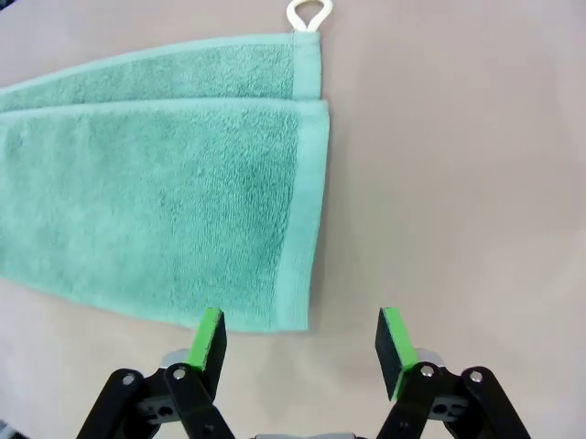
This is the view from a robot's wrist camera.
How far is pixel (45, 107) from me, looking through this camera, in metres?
0.204
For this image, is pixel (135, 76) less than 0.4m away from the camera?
Yep
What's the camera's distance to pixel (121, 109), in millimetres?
198
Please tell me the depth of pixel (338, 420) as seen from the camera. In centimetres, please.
24.4
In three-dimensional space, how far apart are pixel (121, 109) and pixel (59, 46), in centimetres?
9.9
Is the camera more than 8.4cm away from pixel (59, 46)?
Yep
